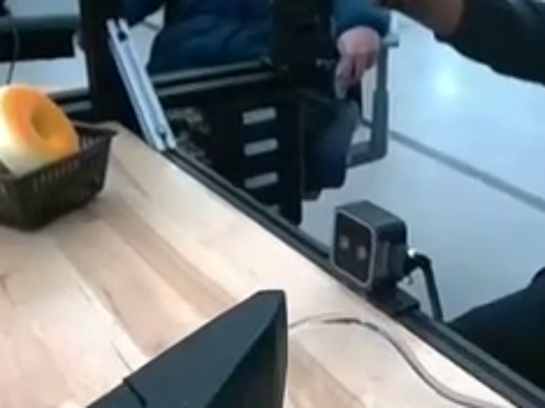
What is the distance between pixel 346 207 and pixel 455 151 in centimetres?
282.0

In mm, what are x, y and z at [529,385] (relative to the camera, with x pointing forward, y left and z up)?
(398, -141, -100)

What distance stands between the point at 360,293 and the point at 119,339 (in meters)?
0.15

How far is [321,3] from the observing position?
2.992 ft

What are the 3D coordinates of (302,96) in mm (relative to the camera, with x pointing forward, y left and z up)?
(935, -40, 134)

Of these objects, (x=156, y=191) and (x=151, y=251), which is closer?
(x=151, y=251)

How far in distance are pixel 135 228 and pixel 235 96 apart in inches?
13.04

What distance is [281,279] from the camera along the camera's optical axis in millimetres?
518

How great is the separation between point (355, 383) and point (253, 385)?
13.32 inches

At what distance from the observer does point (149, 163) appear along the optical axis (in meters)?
0.72

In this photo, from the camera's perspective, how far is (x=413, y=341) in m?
0.44

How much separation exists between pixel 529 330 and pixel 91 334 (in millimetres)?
498

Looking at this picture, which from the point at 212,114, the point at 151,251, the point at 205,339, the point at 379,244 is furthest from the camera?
the point at 212,114

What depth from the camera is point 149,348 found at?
451 mm

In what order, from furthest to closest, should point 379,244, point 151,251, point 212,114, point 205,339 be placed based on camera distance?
point 212,114 → point 151,251 → point 379,244 → point 205,339

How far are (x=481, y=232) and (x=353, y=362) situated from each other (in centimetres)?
219.0

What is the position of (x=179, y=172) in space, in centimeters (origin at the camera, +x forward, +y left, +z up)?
(69.3, 8.1, 2.8)

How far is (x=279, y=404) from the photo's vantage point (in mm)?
98

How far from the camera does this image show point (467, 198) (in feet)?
9.10

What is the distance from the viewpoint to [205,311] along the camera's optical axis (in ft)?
1.59

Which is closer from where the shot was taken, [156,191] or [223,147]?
[156,191]

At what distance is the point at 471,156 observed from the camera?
314.1cm
